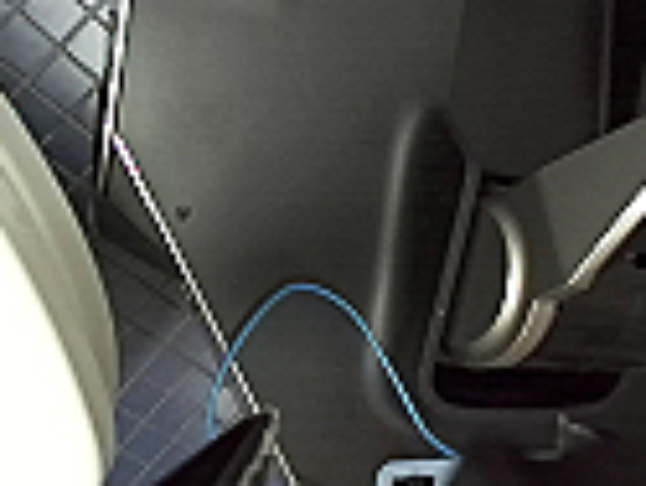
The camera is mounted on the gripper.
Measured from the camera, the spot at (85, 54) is 53 centimeters away.
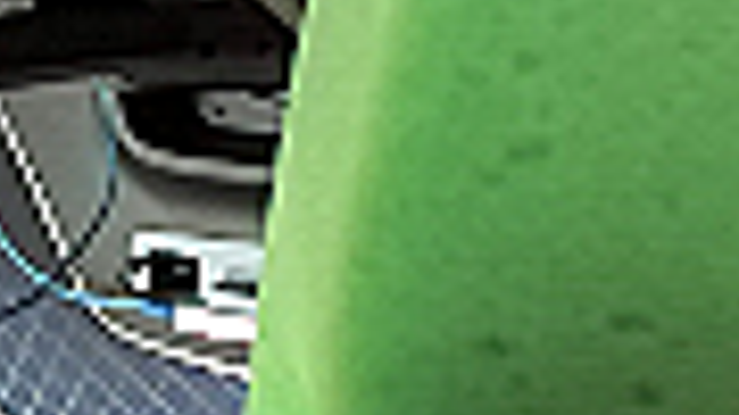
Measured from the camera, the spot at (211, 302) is 44 centimeters away.
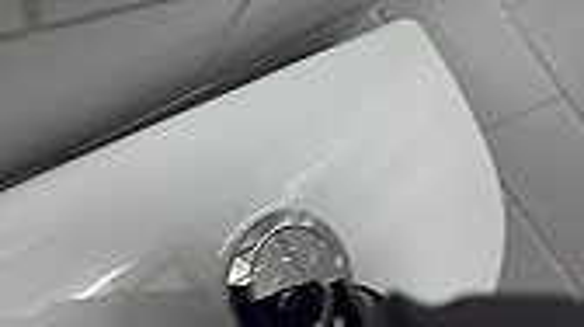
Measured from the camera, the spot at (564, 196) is 27 centimeters away.
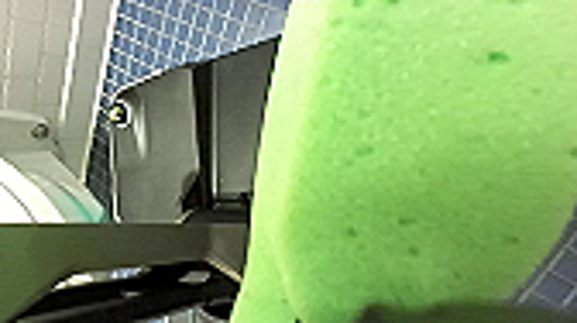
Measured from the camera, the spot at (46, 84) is 89 centimeters away.
